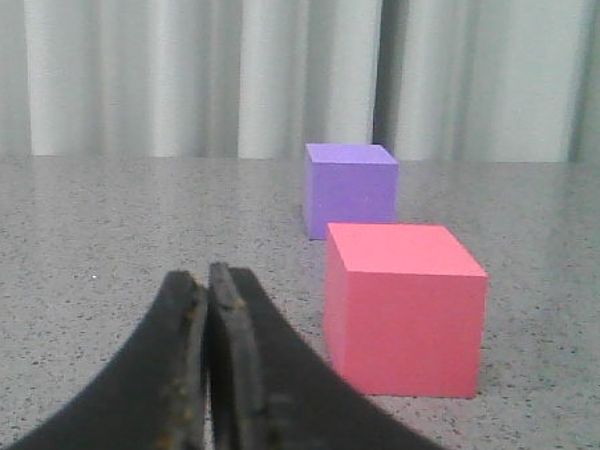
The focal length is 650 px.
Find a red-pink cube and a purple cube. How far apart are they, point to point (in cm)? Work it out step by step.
Red-pink cube: pixel (402, 305), depth ≈ 28.2 cm
Purple cube: pixel (351, 190), depth ≈ 46.9 cm
Gap across the image ≈ 4.7 cm
Depth gap = 46.9 - 28.2 = 18.7 cm
Total distance = √(gap across the image² + depth gap²) = √(4.7² + 18.7²) = 19.3 cm
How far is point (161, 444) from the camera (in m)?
0.064
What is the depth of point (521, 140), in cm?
71.9
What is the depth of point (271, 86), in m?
0.700
